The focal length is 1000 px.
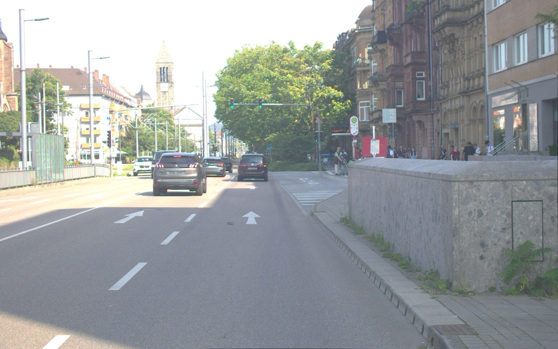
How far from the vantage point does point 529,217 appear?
1006 centimetres

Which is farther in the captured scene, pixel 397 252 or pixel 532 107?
pixel 532 107

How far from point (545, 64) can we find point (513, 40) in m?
6.78

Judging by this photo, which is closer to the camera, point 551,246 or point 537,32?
point 551,246

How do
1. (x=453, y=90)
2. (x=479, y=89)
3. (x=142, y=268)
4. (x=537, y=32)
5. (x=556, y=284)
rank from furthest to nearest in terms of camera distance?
(x=453, y=90) → (x=479, y=89) → (x=537, y=32) → (x=142, y=268) → (x=556, y=284)

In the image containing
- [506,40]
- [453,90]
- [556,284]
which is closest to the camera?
[556,284]

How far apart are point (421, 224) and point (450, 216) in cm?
202

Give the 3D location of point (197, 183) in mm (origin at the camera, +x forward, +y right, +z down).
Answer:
(36386, -2912, 451)

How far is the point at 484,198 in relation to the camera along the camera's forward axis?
10026 millimetres

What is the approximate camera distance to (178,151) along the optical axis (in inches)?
1460

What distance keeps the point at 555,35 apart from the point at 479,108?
47.2 ft

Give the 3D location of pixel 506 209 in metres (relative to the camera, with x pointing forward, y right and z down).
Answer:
(10.06, 2.32, 0.39)

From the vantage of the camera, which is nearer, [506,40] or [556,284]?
[556,284]

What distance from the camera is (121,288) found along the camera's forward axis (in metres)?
11.5

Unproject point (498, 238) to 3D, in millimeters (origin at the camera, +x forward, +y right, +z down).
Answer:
(10069, 2241, 673)

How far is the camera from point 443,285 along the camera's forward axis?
1078 centimetres

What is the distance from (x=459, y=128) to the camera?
211 ft

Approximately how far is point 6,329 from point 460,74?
57714 millimetres

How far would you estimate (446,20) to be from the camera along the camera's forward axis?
6402 cm

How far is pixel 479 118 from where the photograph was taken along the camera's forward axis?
60080 mm

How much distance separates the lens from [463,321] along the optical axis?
8.61 m

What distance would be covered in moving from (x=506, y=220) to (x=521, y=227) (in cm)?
17

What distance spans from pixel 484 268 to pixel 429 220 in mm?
1951
